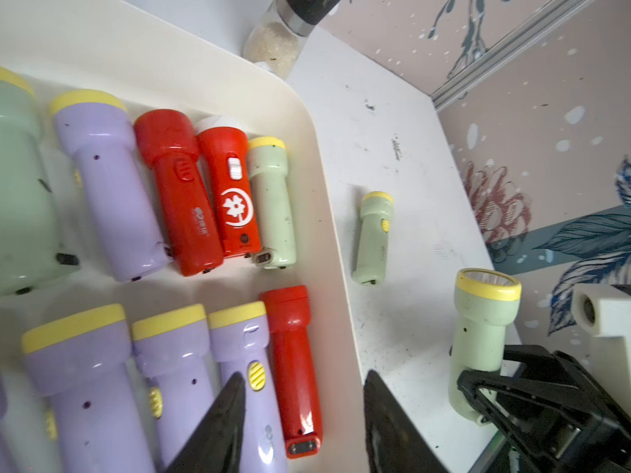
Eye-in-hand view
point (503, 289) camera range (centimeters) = 21.1
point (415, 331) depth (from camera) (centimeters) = 39.2
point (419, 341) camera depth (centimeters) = 39.4
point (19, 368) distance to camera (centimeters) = 14.3
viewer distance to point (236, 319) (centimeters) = 18.6
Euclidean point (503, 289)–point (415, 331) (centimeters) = 20.3
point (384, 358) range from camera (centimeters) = 33.7
